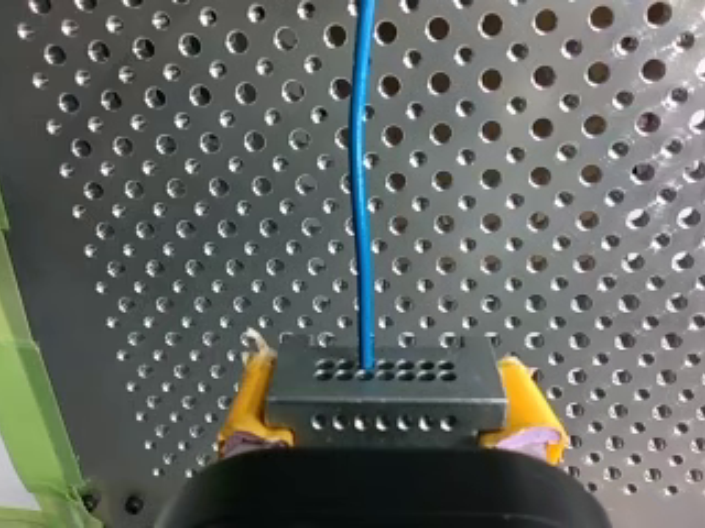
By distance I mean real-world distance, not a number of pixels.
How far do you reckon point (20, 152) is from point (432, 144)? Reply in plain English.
Looks like 18.6 cm.

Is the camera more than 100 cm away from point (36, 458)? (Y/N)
N

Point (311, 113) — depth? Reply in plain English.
Point (311, 113) sits about 27.8 cm away.

